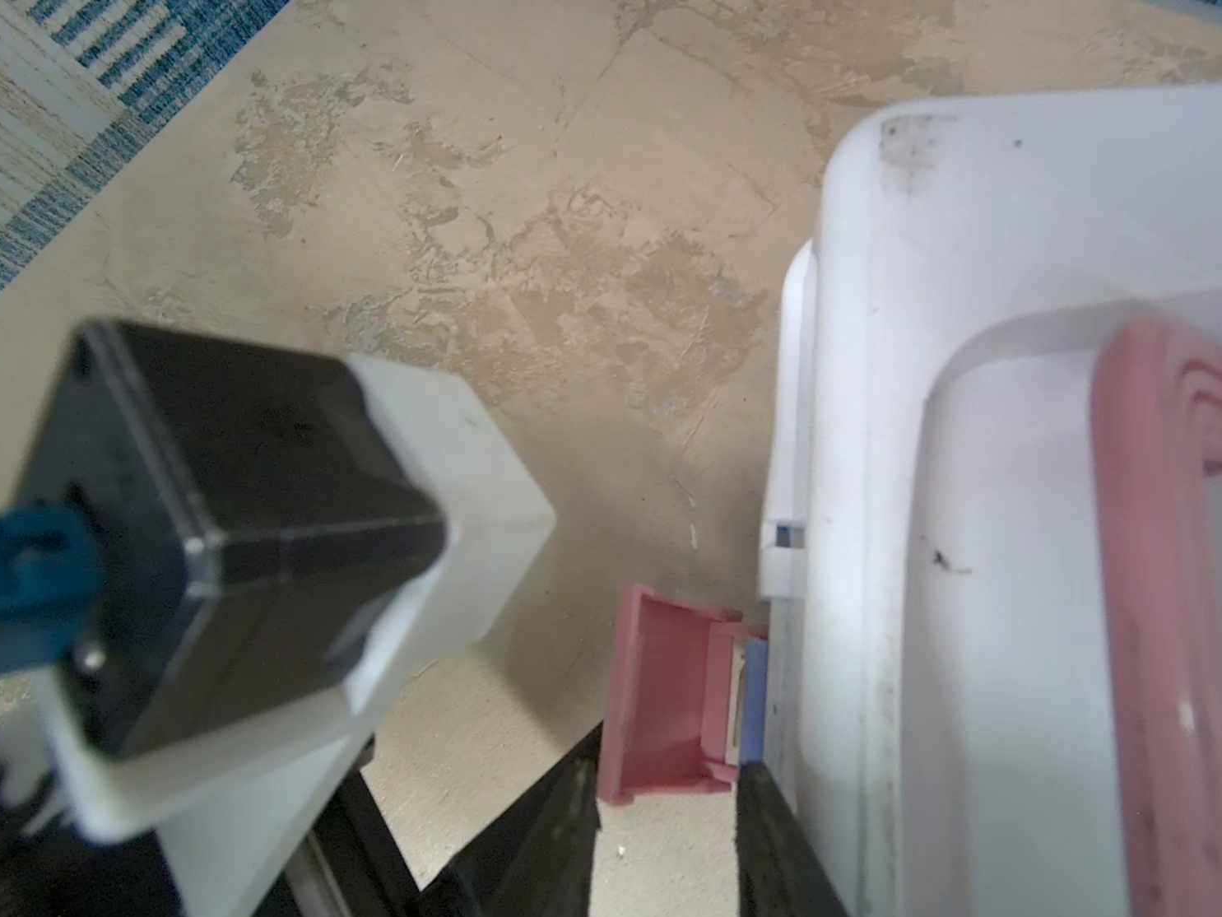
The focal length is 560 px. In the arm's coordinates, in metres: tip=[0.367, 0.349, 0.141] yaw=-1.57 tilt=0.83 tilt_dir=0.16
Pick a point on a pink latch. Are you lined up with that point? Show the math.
Pink latch: at (660, 692)
Going straight down, the gripper lands at: (702, 766)
Error right in the image: about -0.009 m
Error up in the image: about 0.019 m
Image right, in the arm's axes = (cos(yaw), sin(yaw)) = (cos(-1.57), sin(-1.57)) = (0.001, -1.000)
Image up, in the arm's axes = (-sin(yaw), cos(yaw)) = (1.000, 0.001)
Move = error right * image right + error up * image up = -0.009 * (0.001, -1.000) + 0.019 * (1.000, 0.001) = (0.019, 0.009) m
Goal = tip + move = (0.367, 0.349) + (0.019, 0.009) = (0.386, 0.358) m
Distance to move = sqrt(0.019^2 + 0.009^2) = 0.021 m
Lined up (within 0.02 m)? 0.021 >= 0.02, so no
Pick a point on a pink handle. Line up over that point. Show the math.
Pink handle: at (1159, 640)
Going straight down, the gripper lands at: (702, 766)
Error right in the image: about 0.066 m
Error up in the image: about 0.022 m
Image right, in the arm's axes = (cos(yaw), sin(yaw)) = (cos(-1.57), sin(-1.57)) = (0.001, -1.000)
Image up, in the arm's axes = (-sin(yaw), cos(yaw)) = (1.000, 0.001)
Move = error right * image right + error up * image up = 0.066 * (0.001, -1.000) + 0.022 * (1.000, 0.001) = (0.022, -0.066) m
Goal = tip + move = (0.367, 0.349) + (0.022, -0.066) = (0.389, 0.283) m
Distance to move = sqrt(0.022^2 + (-0.066)^2) = 0.070 m
Lined up before moving (within 0.02 m)? 0.070 >= 0.02, so no
